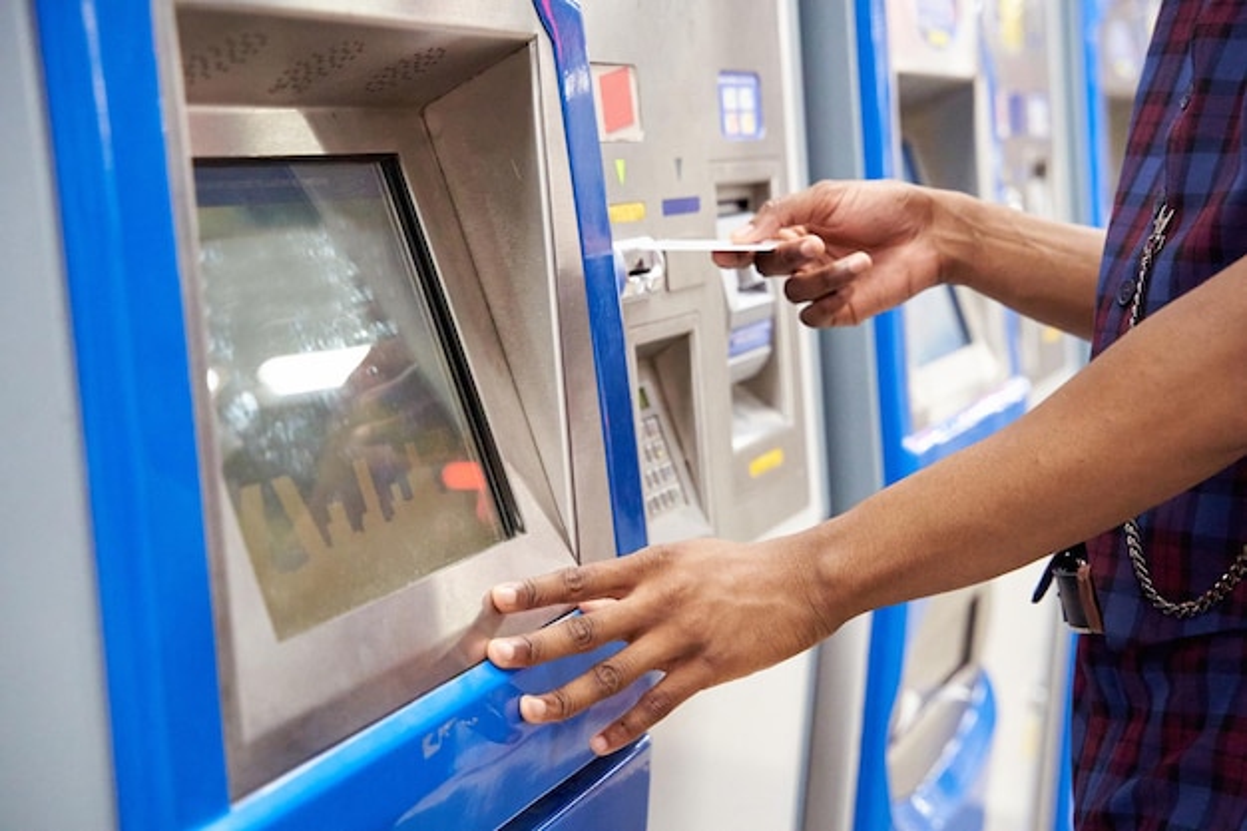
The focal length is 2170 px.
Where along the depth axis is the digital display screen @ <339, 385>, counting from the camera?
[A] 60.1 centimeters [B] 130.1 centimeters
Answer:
[B]
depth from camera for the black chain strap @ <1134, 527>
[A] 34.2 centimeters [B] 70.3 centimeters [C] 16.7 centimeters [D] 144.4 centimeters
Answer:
[D]
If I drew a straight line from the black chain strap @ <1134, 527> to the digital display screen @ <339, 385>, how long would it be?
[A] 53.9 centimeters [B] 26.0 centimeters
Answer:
[A]
